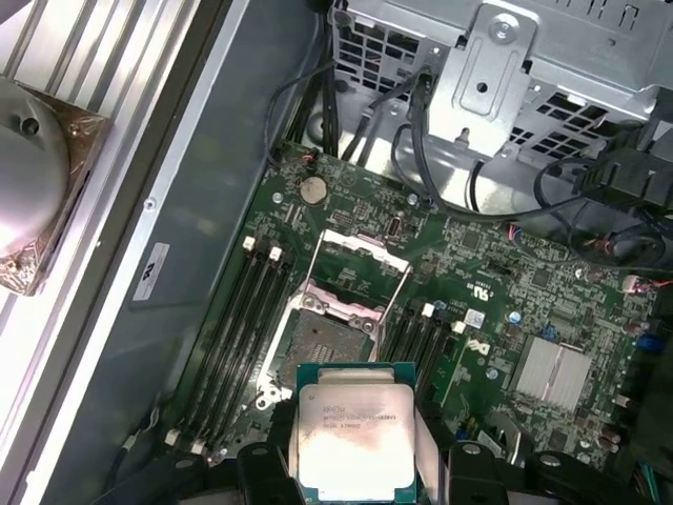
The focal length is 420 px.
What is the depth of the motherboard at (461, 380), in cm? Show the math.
Actual size: about 30.8 cm
Endpoints: (218, 288), (619, 441)
Size in pixels = sqrt((619 - 218)^2 + (441 - 288)^2) = 429 px
Distance from the camera = focal length * actual size / size in pixels = 420 * 30.8 / 429 = 30.2 cm
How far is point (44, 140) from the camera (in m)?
0.311
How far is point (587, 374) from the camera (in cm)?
30.1
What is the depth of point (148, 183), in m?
0.166
